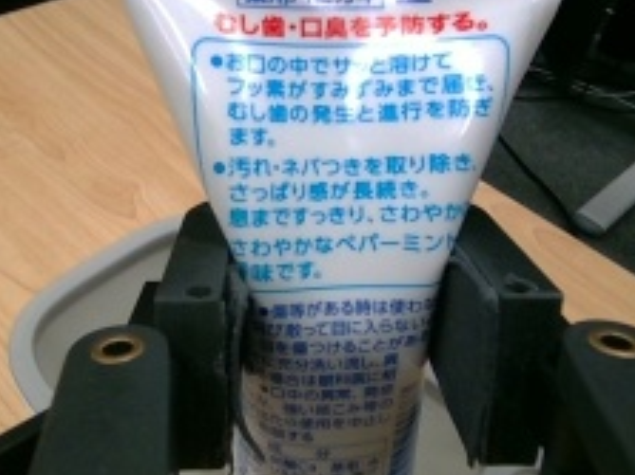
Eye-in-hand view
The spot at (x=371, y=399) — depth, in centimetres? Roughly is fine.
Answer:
9 cm
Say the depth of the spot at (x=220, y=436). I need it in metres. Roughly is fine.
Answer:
0.08 m
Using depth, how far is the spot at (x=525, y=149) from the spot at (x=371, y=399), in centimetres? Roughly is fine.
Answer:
166 cm
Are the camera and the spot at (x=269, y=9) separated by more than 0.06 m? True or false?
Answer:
true
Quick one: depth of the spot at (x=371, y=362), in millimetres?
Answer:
86 mm
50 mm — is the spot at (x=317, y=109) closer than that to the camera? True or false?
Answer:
false
